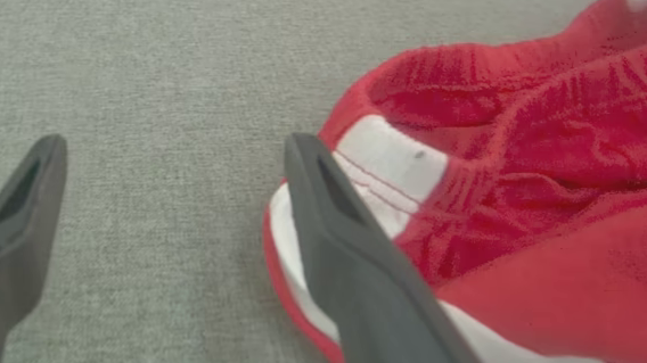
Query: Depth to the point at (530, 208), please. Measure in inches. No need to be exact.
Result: I'd estimate 8 inches.
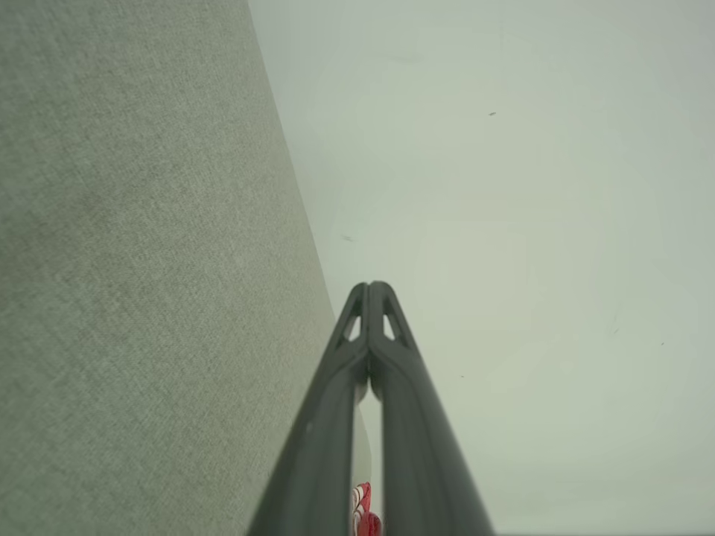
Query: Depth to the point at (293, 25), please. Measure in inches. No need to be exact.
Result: I'd estimate 19 inches.
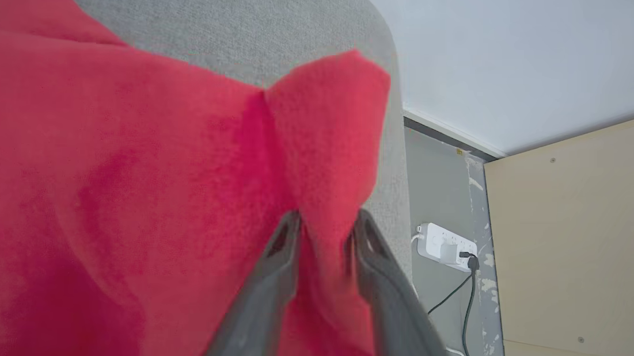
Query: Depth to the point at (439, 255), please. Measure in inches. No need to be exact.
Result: I'd estimate 27 inches.
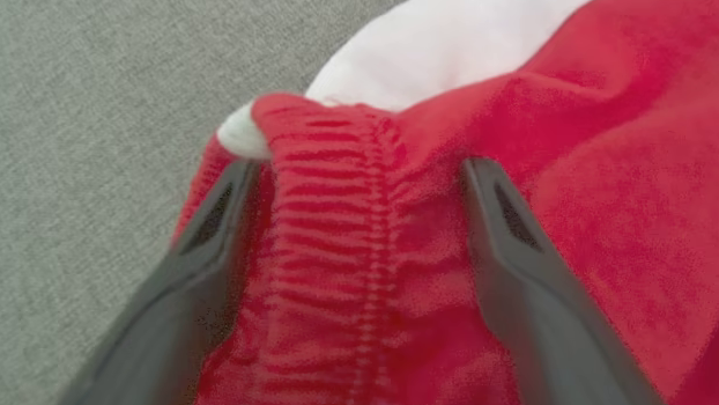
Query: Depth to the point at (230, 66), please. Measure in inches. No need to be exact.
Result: I'd estimate 6 inches.
